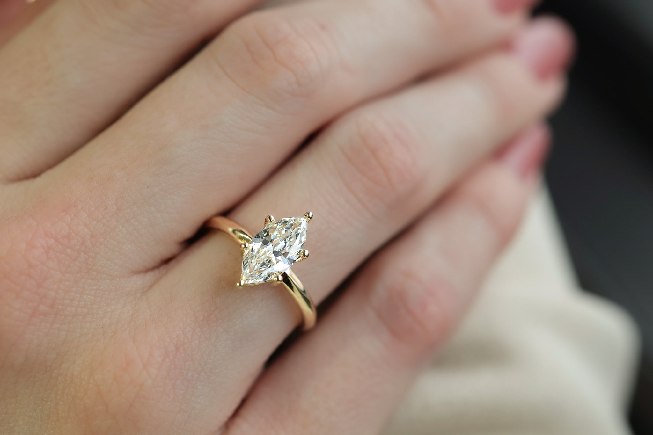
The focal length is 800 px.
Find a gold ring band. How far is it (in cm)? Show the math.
Position in the image: (281, 276)
Opposite edges: (223, 216), (317, 316)
Size in pixels = sqrt((317 - 223)**2 + (316 - 216)**2) = 137 px
Real size ~ 1.7 cm
Distance from the camera = focal length * real size / size in pixels = 800 * 1.7 / 137 = 9.9 cm
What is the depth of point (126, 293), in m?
0.100
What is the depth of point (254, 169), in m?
0.107
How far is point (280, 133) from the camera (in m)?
0.107
